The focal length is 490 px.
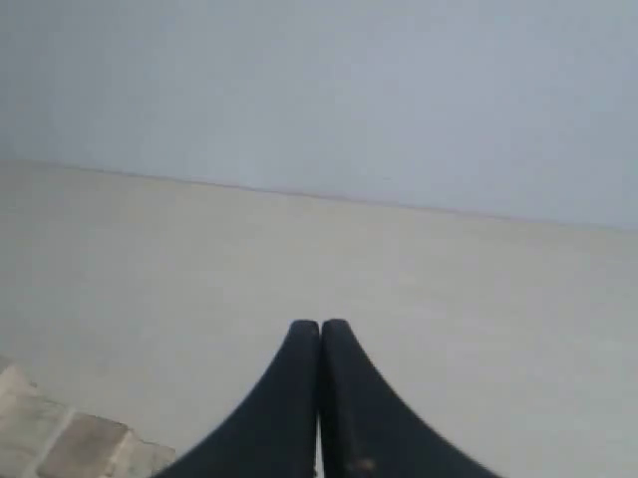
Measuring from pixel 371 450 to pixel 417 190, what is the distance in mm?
551

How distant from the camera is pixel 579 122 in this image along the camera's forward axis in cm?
48.5

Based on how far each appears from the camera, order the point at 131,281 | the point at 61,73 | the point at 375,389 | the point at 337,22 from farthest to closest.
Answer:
the point at 61,73 > the point at 131,281 > the point at 337,22 > the point at 375,389

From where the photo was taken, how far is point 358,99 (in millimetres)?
531

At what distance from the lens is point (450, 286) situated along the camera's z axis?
52.7 centimetres

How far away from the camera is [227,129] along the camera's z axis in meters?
0.618

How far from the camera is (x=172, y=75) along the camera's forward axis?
23.07 inches

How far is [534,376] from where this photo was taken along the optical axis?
0.444 m

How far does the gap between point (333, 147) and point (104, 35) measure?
29.6cm

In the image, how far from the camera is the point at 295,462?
0.063 meters

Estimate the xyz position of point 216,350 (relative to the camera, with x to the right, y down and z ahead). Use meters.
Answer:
(-0.100, 0.130, 0.489)

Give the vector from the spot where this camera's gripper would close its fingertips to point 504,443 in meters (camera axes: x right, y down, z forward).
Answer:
(0.153, 0.151, 0.283)

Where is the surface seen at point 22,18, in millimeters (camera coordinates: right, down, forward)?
(-353, -241, 593)

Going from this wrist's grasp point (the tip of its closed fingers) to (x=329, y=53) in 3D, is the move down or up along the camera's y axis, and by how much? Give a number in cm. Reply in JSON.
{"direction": "up", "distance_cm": 20.2}

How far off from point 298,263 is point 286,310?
0.068 metres

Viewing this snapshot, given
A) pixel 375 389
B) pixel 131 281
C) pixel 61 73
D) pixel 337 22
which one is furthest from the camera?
pixel 61 73

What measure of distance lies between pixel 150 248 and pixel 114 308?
0.093m

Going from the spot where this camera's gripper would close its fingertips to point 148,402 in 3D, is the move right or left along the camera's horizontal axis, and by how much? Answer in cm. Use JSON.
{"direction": "left", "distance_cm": 15.4}

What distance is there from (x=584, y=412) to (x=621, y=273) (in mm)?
179

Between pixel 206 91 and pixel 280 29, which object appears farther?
pixel 206 91

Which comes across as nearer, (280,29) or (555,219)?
(280,29)

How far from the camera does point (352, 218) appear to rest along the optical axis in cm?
62.1

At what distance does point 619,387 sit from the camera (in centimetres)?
43.0

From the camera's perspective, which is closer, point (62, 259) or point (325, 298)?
point (325, 298)

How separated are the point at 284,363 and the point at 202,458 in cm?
3.1

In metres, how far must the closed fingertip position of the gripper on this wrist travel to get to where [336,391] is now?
0.035

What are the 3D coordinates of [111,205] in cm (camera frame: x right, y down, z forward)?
(-28.3, -1.9, 67.6)
